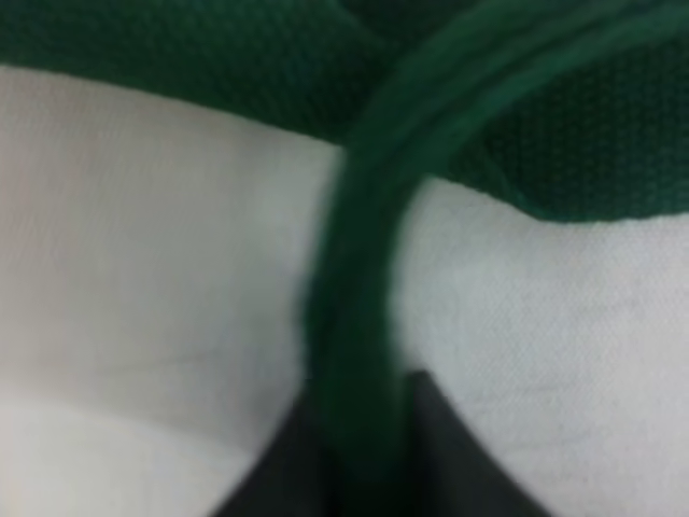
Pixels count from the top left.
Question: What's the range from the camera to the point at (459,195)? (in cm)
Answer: ~12.8cm

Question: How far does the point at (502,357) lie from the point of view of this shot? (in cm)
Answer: ~13.9cm

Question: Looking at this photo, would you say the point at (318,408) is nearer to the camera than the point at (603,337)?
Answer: yes

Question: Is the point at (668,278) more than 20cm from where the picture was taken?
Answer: no

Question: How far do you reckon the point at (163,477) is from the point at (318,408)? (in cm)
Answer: ~6.8cm

